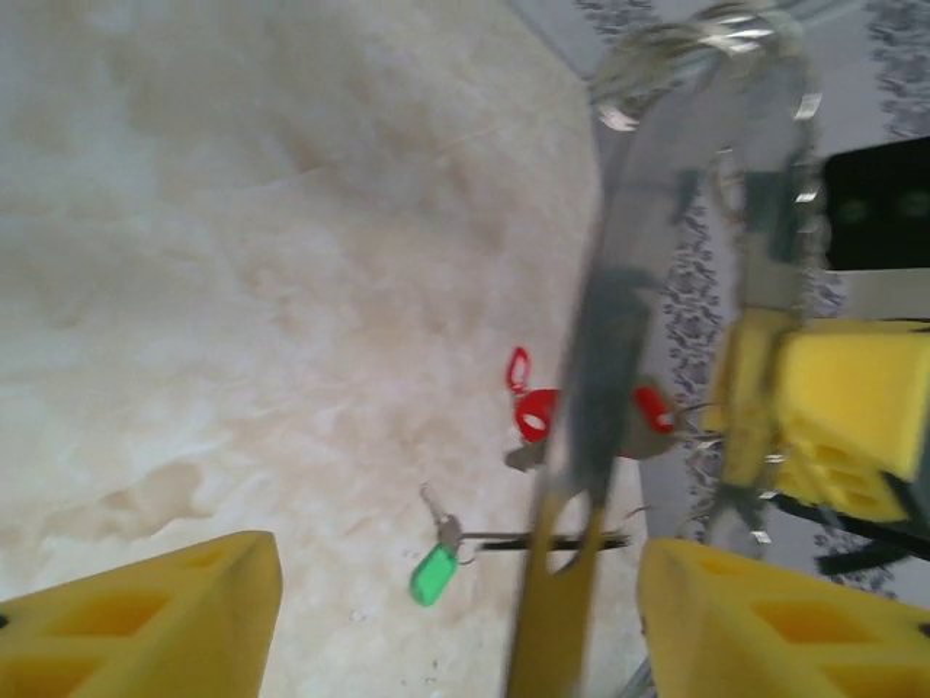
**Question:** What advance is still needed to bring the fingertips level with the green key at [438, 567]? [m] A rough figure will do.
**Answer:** Still 0.19 m.

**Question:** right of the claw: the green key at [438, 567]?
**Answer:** no

